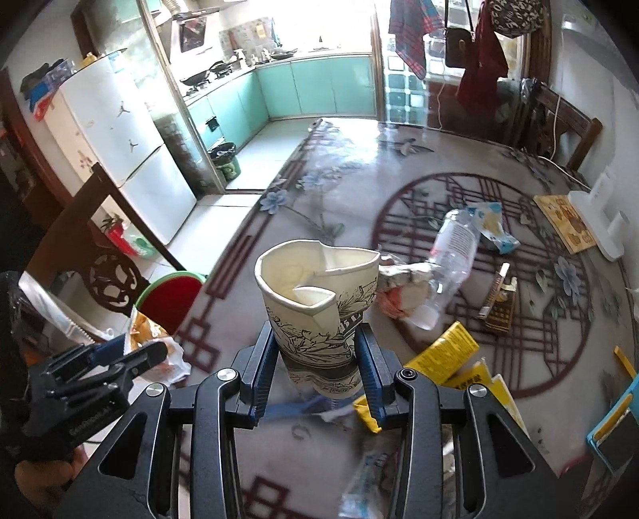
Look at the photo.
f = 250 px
Q: how far is the spot at (437, 307) from the spot at (479, 199) in real life
Report lengths in centimeters. No need to be exact. Say it as you would aloud.
A: twenty-seven centimetres
Q: Could you estimate how far the spot at (390, 140) is from the camera, in centimeters? No need to be exact. Say it as you would aloud.
A: fifty-three centimetres
Q: Tell me the distance between the camera and the spot at (385, 216). Report lengths in centimeters. No need to be exact. Say it as you would aloud.
A: thirty-nine centimetres
Q: Need depth of the spot at (479, 199) from the camera. Report lengths in centimeters. No need to be exact. Say it as you would aloud.
A: thirty-eight centimetres
Q: How far is the spot at (404, 153) beyond the spot at (437, 307) as seen from the camera, in centimeters? No need to be exact. Say it as you would aloud.
A: twenty-three centimetres
